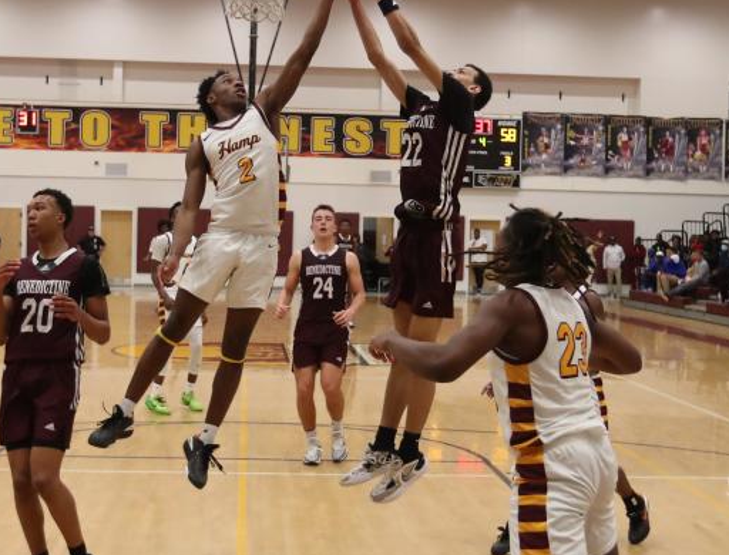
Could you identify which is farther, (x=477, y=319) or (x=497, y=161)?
(x=497, y=161)

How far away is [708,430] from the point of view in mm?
11656

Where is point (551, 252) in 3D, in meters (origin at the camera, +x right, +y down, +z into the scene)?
(0.60, -0.08, 3.84)

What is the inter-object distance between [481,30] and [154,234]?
35.4ft

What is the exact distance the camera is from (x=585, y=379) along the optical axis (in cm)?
381

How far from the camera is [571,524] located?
3683 mm

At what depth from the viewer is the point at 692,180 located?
3395 centimetres

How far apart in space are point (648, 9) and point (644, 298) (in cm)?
855

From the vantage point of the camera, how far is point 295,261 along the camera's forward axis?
9.79 metres

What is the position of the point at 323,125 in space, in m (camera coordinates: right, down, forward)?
(-1.11, -4.13, 32.95)

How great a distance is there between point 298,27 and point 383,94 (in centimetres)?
301

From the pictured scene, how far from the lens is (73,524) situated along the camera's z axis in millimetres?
5532

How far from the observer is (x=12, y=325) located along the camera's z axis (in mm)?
5503

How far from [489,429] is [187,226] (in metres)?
6.60

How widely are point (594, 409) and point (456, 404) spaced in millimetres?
9439

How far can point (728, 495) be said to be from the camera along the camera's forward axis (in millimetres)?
8645

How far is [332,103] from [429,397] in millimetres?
28737

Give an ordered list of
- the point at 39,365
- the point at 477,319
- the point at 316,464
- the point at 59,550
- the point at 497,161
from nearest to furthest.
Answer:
the point at 477,319
the point at 39,365
the point at 59,550
the point at 316,464
the point at 497,161

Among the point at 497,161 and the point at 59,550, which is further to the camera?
the point at 497,161

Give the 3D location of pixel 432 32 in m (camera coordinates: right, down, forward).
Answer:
(1.89, -6.83, 33.71)

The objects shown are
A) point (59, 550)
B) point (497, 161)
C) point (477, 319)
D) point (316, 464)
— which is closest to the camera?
point (477, 319)

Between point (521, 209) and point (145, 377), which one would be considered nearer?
point (521, 209)

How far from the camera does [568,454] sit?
372 cm
